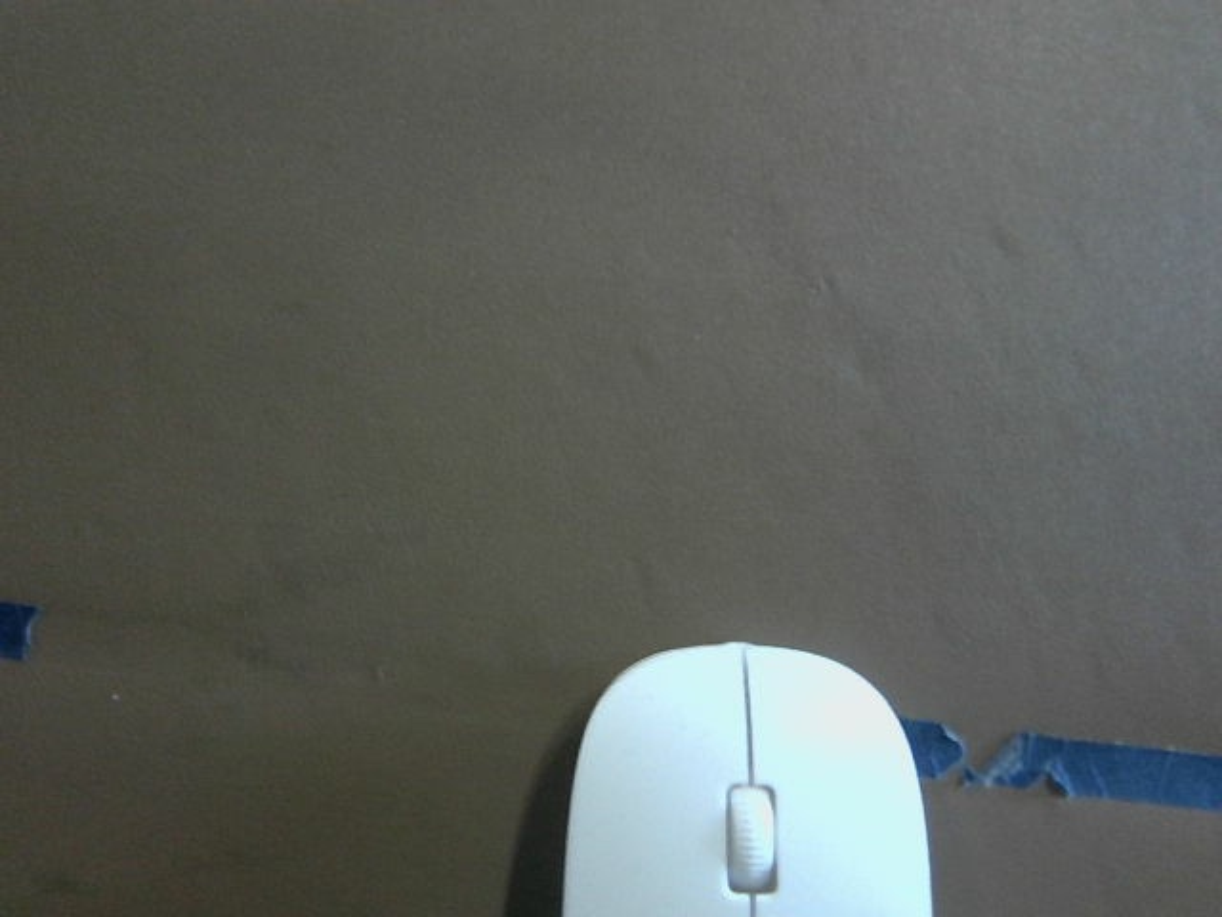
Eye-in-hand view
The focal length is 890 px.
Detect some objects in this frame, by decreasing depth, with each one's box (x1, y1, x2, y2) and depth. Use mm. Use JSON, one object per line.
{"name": "blue tape strip", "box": [899, 718, 966, 779], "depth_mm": 155}
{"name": "blue tape strip", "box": [964, 734, 1222, 810], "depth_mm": 155}
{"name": "blue tape strip", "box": [0, 602, 38, 661], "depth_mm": 154}
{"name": "white computer mouse", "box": [563, 644, 932, 917], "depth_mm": 136}

